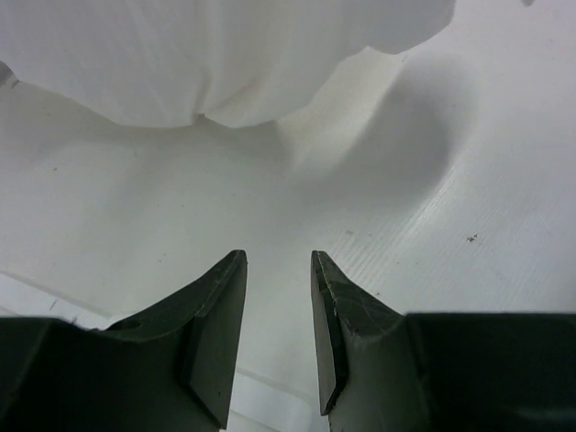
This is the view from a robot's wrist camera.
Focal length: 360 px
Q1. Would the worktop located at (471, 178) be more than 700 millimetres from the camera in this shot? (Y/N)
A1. N

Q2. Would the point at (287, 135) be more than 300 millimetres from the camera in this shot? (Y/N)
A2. Y

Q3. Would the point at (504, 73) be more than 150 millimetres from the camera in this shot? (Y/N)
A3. Y

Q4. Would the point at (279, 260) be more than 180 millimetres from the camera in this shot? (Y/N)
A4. Y

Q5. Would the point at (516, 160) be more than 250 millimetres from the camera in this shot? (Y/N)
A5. Y

